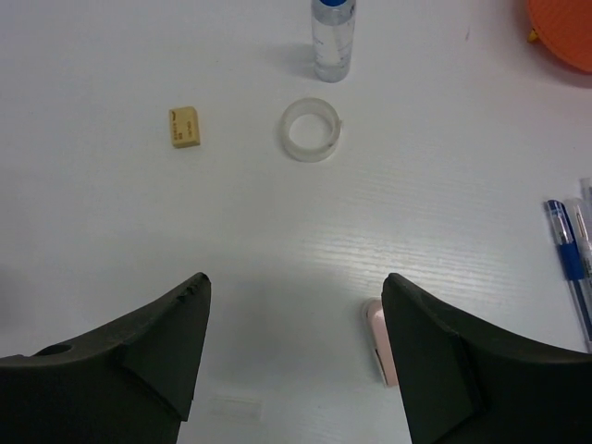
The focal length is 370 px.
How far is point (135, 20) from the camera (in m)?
0.345
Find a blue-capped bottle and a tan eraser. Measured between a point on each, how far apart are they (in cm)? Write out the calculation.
Blue-capped bottle: pixel (334, 16), depth ≈ 24.3 cm
Tan eraser: pixel (181, 117), depth ≈ 31.6 cm
Offset across the image ≈ 13.5 cm
Depth offset = 31.6 − 24.3 = 7.3 cm
Straight-line distance = √(offset across the image² + depth offset²) = √(13.5² + 7.3²) = 15.3 cm
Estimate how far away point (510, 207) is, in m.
0.298
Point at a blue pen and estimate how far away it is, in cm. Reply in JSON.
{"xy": [558, 215], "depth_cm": 29.1}
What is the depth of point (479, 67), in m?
0.316
